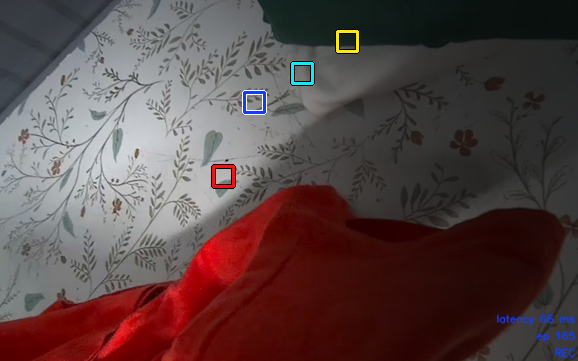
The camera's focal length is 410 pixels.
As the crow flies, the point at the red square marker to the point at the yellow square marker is 5.9 inches.
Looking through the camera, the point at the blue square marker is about 14.0 inches away.
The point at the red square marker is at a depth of 14.0 inches.
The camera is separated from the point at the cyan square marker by 12.0 inches.
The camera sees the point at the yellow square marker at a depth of 10.6 inches.
